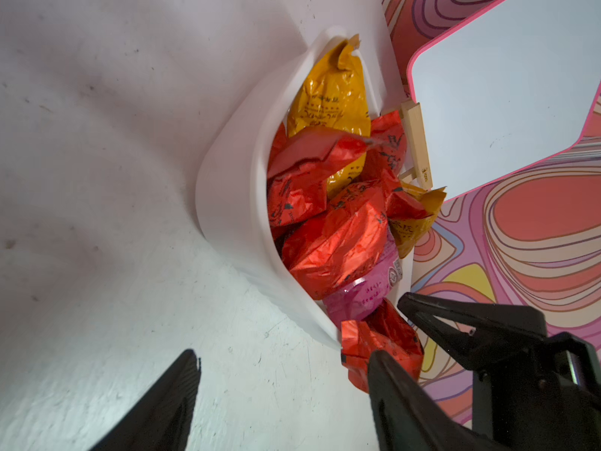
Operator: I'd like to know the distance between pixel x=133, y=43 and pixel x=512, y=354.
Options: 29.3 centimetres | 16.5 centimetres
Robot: 29.3 centimetres
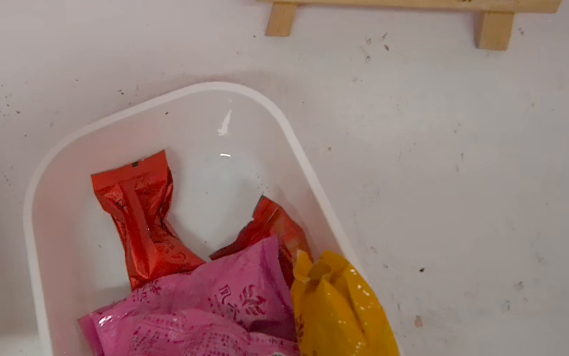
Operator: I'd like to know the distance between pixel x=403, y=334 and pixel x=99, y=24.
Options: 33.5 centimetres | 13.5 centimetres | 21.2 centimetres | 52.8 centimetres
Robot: 33.5 centimetres
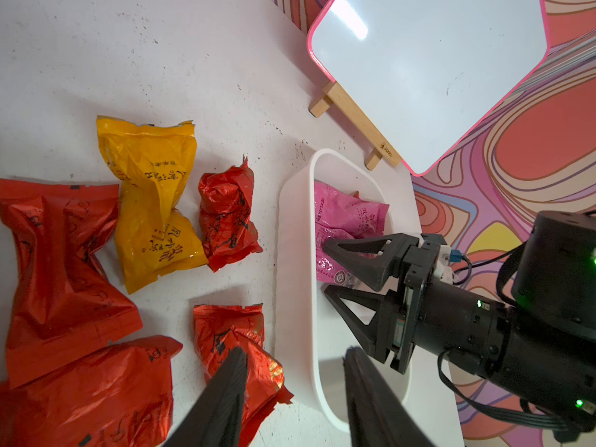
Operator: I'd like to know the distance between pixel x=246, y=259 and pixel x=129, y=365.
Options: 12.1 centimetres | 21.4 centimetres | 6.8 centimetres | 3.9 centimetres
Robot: 12.1 centimetres
